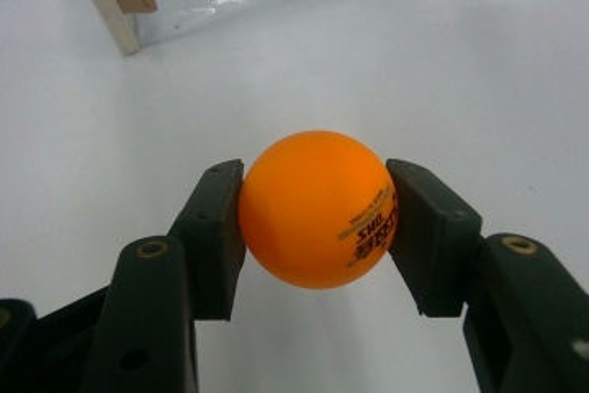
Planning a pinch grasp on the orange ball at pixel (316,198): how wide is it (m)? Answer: 0.041 m
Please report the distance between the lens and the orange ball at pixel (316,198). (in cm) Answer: 8.6 cm
